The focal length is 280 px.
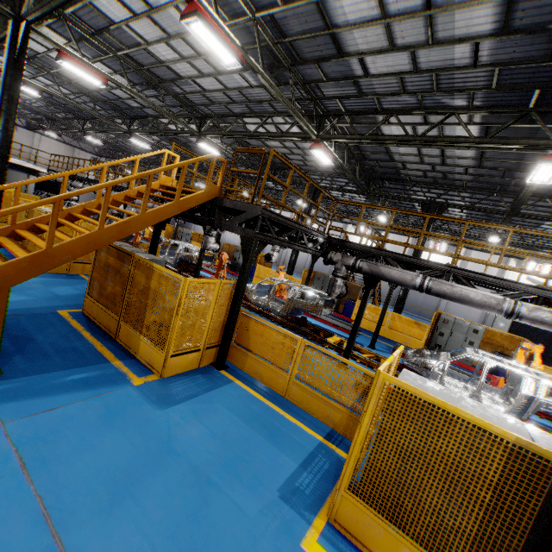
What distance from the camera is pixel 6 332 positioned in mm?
5984

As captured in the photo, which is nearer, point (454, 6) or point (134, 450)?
point (134, 450)

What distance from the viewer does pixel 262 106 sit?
41.1 feet

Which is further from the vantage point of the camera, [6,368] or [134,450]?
[6,368]

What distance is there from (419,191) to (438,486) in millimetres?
18234

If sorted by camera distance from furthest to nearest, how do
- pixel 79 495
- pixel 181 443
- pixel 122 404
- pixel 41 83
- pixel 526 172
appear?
pixel 41 83 > pixel 526 172 > pixel 122 404 > pixel 181 443 > pixel 79 495

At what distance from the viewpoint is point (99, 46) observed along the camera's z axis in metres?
11.0

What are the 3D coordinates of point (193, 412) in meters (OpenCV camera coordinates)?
(-1.54, 2.56, 5.16)

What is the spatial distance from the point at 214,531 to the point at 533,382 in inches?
357

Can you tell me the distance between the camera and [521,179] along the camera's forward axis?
1231cm

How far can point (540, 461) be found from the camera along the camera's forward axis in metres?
2.72

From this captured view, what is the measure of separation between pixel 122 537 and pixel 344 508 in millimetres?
2704

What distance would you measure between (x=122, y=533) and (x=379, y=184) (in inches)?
738

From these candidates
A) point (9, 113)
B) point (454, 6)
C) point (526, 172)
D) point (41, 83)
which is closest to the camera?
point (454, 6)

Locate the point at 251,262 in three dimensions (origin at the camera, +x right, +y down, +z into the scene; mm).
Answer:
(-605, -329, 6789)

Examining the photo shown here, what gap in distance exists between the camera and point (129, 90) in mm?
12172

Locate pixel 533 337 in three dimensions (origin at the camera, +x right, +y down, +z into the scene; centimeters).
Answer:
(1608, 385, 1723)

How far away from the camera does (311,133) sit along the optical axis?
11.0 m

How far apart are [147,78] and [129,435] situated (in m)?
14.6

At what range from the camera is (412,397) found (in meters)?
3.36

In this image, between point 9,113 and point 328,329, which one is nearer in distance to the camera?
point 9,113

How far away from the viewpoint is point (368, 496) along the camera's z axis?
146 inches

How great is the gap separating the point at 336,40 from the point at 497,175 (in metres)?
10.2
